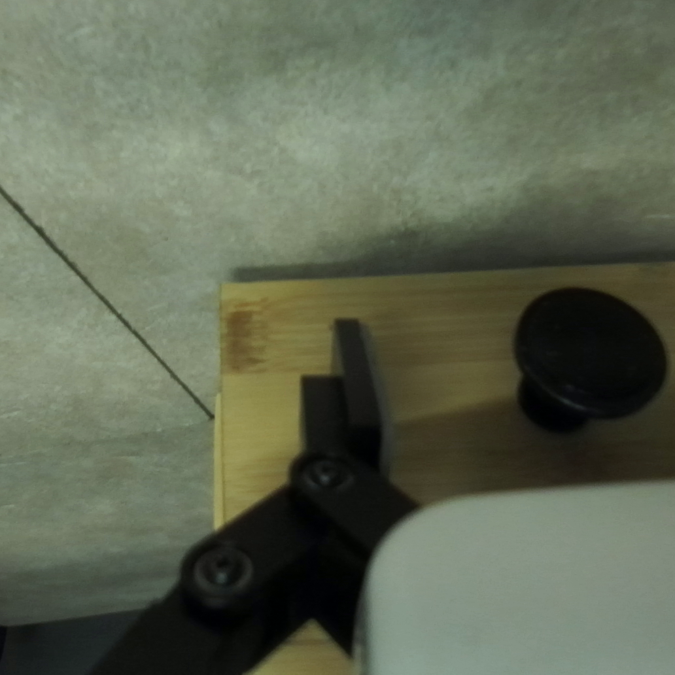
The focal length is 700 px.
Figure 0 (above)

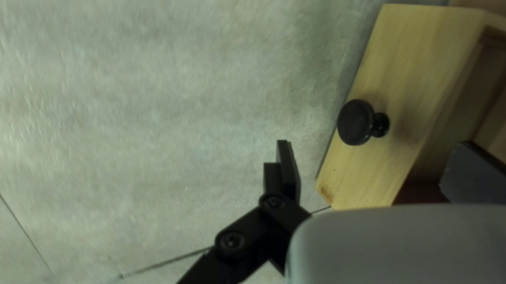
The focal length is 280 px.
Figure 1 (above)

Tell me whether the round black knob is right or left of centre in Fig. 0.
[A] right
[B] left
A
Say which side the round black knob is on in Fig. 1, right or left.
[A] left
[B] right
B
